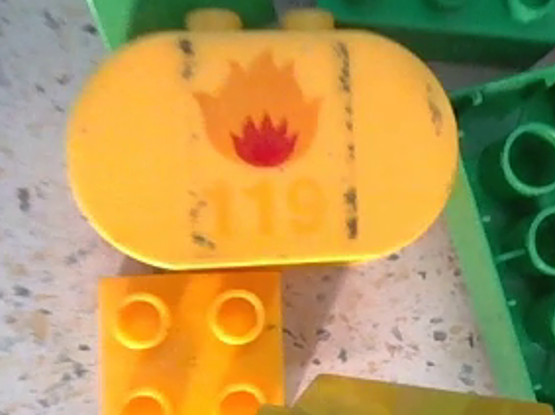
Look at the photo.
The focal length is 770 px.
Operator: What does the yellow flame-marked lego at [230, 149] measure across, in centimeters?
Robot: About 3.8cm across.
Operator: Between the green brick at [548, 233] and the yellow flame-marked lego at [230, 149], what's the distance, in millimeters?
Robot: roughly 62mm
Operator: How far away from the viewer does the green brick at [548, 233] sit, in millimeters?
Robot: Roughly 147mm.
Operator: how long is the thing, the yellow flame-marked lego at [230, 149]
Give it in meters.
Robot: Around 0.062m long.
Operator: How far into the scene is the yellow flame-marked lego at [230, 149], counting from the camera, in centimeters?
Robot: The yellow flame-marked lego at [230, 149] sits about 12.2cm away.
